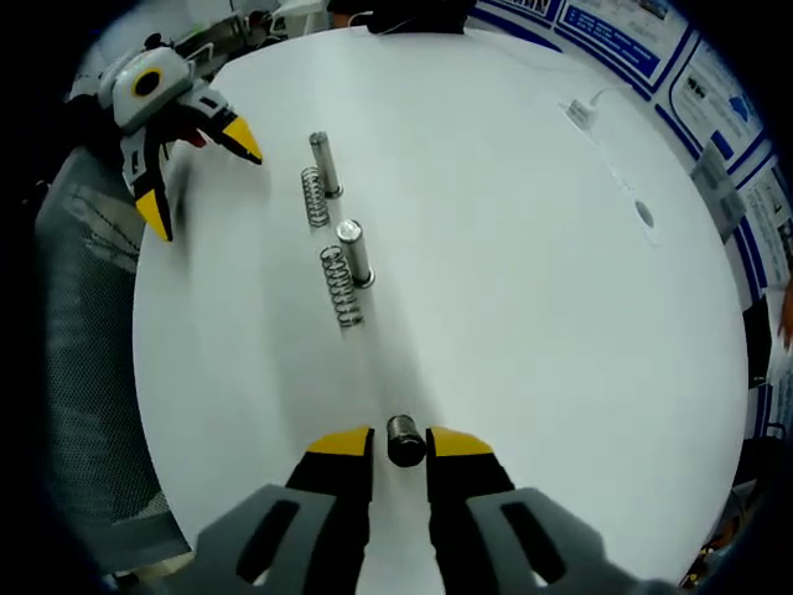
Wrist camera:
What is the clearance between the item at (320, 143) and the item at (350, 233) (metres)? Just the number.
0.064

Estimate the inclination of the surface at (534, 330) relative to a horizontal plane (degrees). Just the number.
0

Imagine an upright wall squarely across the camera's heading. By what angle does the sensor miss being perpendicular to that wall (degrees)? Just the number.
17

